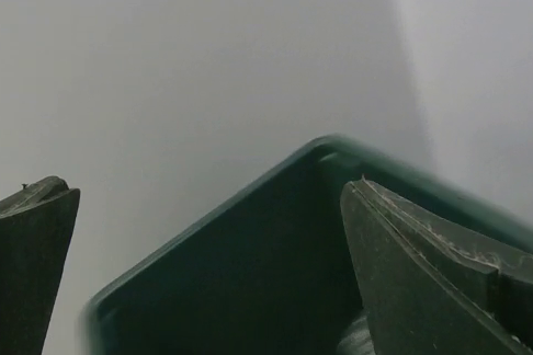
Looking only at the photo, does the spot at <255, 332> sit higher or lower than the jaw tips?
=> lower
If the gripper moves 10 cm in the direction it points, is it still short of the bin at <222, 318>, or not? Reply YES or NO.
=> NO
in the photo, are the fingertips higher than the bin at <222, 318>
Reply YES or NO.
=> YES
